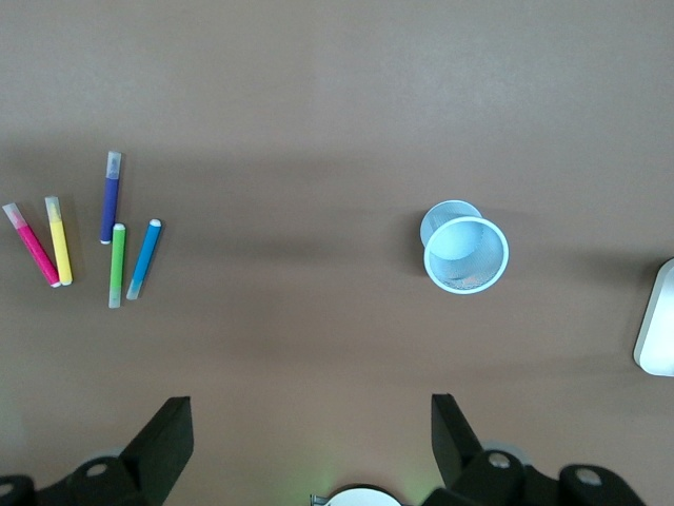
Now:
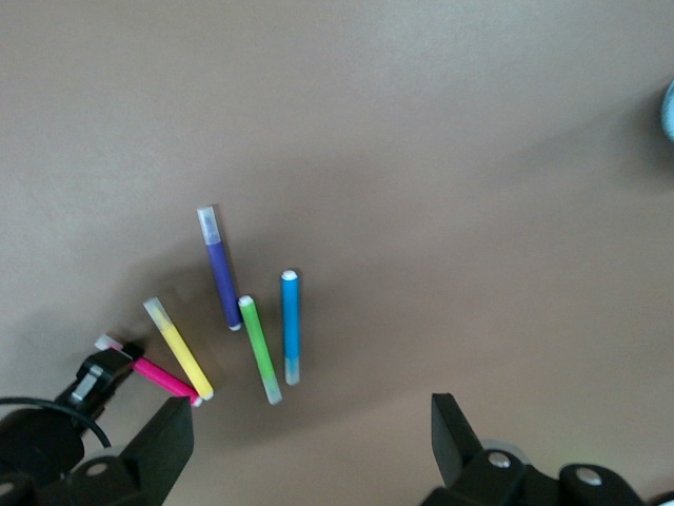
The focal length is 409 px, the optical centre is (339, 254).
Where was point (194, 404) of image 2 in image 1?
[53, 285]
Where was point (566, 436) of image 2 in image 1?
[306, 415]
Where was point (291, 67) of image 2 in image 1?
[206, 90]
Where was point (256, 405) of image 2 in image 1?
[100, 304]
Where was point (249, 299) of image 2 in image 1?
[121, 227]
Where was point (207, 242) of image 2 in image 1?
[107, 176]
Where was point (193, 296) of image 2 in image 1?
[84, 207]
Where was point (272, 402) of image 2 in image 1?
[111, 306]
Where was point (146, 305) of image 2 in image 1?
[47, 199]
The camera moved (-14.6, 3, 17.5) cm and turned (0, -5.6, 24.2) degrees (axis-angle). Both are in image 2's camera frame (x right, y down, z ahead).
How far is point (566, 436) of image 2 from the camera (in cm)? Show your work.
In image 1: (306, 415)
Lens distortion: small
Corrected for the turn = (306, 415) rotated by (0, 5.6, -24.2) degrees = (414, 407)
Disparity in x = 414 - 566 = -152 px
Pixels from centre = 414 - 339 = 75 px
Depth = (focal length × move right - pixels from centre × move ahead) / disparity = (409 × (-14.6) - 75 × 17.5) / (-152) = (-5971.4 - 1312.5) / (-152) = -7283.9 / (-152) = 47.9 cm
